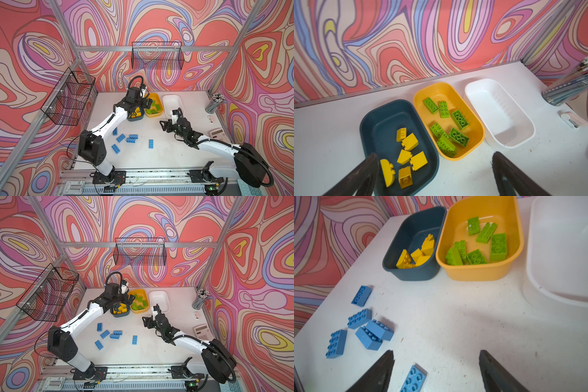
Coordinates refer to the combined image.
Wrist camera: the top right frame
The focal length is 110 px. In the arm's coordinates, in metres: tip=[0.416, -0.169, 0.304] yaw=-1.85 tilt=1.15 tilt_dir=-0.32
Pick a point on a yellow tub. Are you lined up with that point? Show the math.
Yellow tub: pixel (445, 87)
Where the gripper would land if lowered straight down: (424, 183)
Error right in the picture ≈ 0.074 m
Error up in the picture ≈ 0.289 m
Picture right, in the arm's axes = (cos(yaw), sin(yaw)) = (cos(-1.85), sin(-1.85)) = (-0.276, -0.961)
Picture up, in the arm's axes = (-sin(yaw), cos(yaw)) = (0.961, -0.276)
Move = error right × picture right + error up × picture up = 0.074 × (-0.276, -0.961) + 0.289 × (0.961, -0.276) = (0.257, -0.151) m
Goal = tip + move = (0.416, -0.169) + (0.257, -0.151) = (0.673, -0.320) m
Length of the move = √(0.257² + (-0.151)²) = 0.298 m
Lined up (within 0.02 m)? 0.298 ≥ 0.02, so no
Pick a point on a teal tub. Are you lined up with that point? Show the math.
Teal tub: pixel (378, 122)
Where the gripper would land if lowered straight down: (424, 183)
Error right in the picture ≈ -0.161 m
Error up in the picture ≈ 0.163 m
Picture right, in the arm's axes = (cos(yaw), sin(yaw)) = (cos(-1.85), sin(-1.85)) = (-0.276, -0.961)
Picture up, in the arm's axes = (-sin(yaw), cos(yaw)) = (0.961, -0.276)
Move = error right × picture right + error up × picture up = -0.161 × (-0.276, -0.961) + 0.163 × (0.961, -0.276) = (0.201, 0.110) m
Goal = tip + move = (0.416, -0.169) + (0.201, 0.110) = (0.617, -0.059) m
Length of the move = √(0.201² + 0.110²) = 0.229 m
Lined up (within 0.02 m)? 0.229 ≥ 0.02, so no
